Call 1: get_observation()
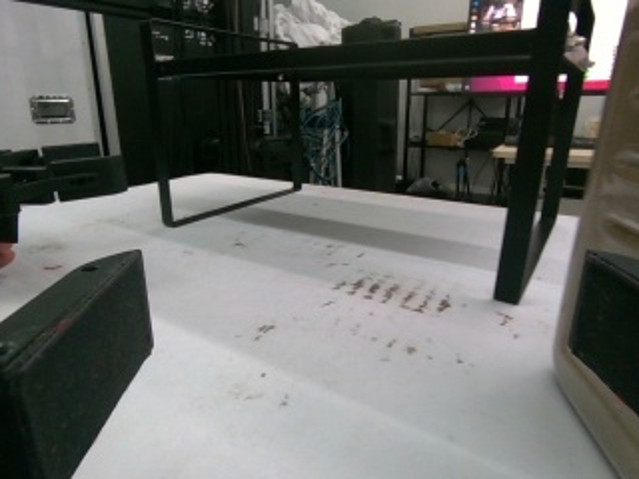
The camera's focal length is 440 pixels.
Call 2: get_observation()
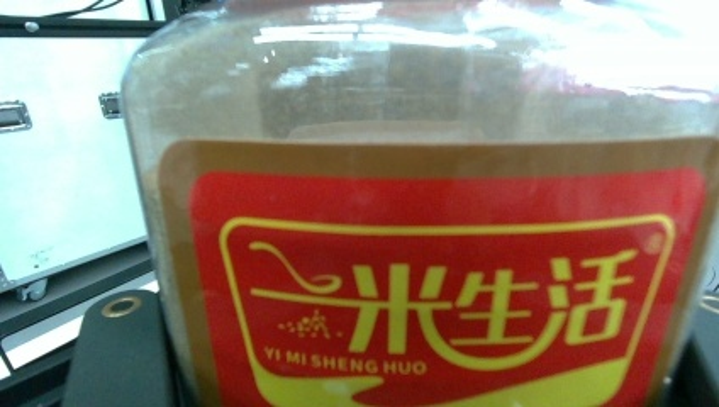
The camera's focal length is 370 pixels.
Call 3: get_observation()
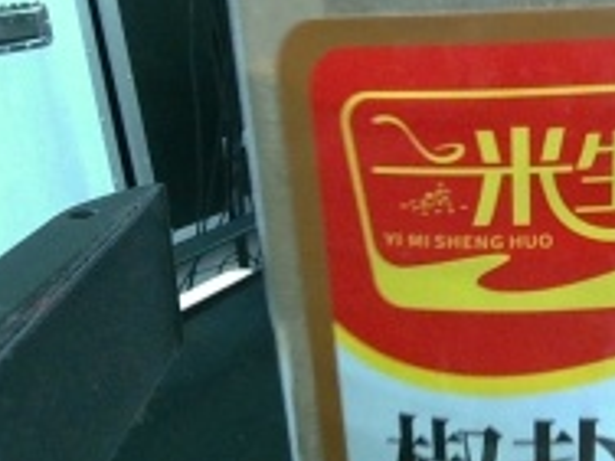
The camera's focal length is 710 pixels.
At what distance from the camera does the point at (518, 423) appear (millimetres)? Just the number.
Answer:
80
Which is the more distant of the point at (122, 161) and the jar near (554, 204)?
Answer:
point at (122, 161)
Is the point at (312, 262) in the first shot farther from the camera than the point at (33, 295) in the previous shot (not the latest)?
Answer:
No
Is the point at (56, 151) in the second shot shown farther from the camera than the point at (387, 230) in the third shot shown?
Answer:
Yes
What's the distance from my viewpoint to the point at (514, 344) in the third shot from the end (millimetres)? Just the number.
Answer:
213
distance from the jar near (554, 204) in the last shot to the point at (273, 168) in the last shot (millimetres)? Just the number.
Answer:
31
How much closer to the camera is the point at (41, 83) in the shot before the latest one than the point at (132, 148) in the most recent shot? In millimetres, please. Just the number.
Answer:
584
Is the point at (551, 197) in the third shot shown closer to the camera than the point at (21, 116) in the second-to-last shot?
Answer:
Yes
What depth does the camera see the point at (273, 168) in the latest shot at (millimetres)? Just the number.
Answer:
82
